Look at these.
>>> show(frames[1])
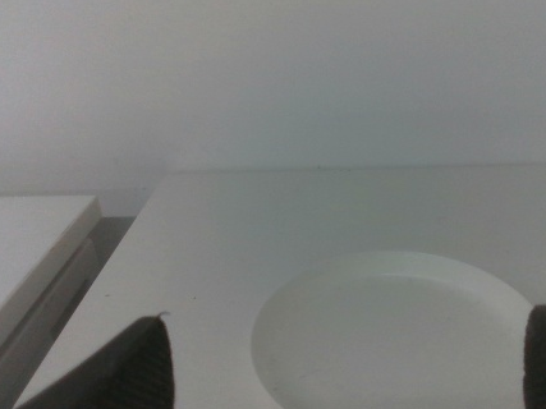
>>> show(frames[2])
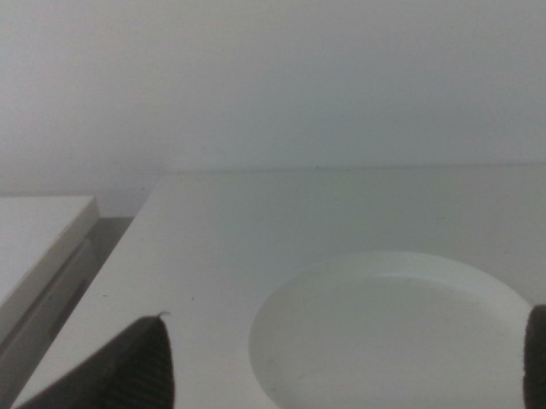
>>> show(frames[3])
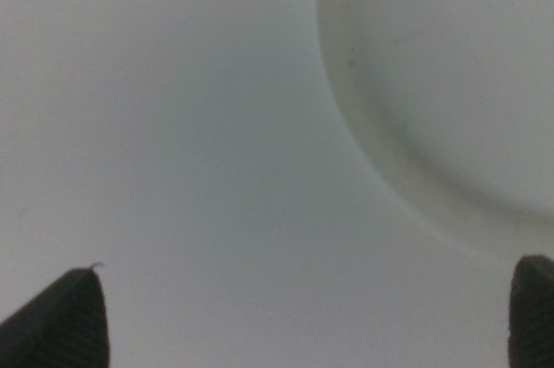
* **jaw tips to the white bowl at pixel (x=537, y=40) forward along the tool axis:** 14 centimeters.
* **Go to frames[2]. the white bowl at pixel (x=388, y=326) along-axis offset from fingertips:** 23 centimeters.
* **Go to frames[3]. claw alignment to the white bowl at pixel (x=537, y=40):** 9 centimeters right, 2 centimeters up.
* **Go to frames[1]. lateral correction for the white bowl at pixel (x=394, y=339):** 4 centimeters right.
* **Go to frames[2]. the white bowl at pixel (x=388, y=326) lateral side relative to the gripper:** Right.
